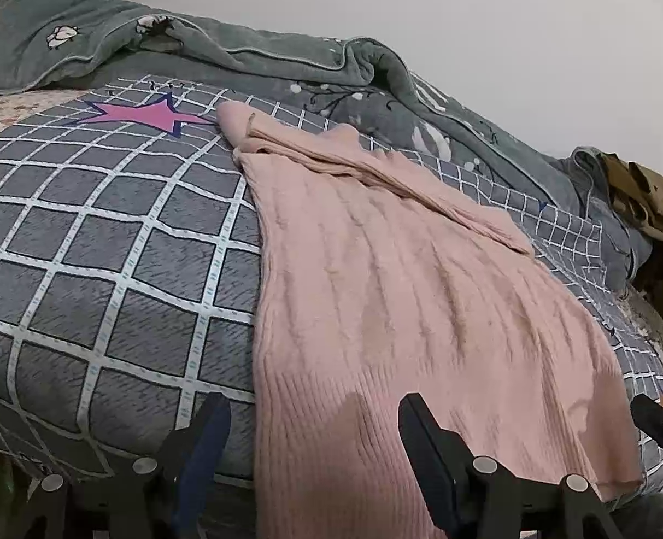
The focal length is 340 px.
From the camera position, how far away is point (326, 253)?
7.21 inches

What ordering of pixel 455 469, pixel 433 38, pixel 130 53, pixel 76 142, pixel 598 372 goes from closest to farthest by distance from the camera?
pixel 455 469 < pixel 76 142 < pixel 598 372 < pixel 130 53 < pixel 433 38

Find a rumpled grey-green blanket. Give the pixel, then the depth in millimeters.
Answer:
(298, 65), 528 millimeters

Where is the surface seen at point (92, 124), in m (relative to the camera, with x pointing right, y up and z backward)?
(-0.216, 0.144, -0.233)

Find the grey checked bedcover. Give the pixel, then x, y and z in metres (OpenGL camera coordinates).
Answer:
[63, 273], at (-0.128, 0.003, -0.124)

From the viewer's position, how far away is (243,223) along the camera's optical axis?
18.6 centimetres

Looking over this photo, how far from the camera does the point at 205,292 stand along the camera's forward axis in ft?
0.502

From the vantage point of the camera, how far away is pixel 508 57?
0.798m

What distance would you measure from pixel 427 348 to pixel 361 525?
9.4 centimetres

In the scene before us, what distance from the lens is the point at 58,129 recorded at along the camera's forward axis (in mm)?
205

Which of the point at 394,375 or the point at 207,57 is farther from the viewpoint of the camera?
the point at 207,57

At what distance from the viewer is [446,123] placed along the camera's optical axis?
0.605 m

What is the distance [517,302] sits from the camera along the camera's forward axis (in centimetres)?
21.9

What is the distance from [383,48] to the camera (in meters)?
0.536

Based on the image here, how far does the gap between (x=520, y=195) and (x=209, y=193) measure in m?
0.623

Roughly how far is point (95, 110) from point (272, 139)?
0.228m

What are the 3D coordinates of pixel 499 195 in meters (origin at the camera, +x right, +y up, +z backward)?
(0.333, 0.154, -0.602)

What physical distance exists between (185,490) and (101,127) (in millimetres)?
303

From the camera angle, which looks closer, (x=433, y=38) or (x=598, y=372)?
(x=598, y=372)

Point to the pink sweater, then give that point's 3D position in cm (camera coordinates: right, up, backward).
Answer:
[408,316], at (4.1, -2.5, -17.5)
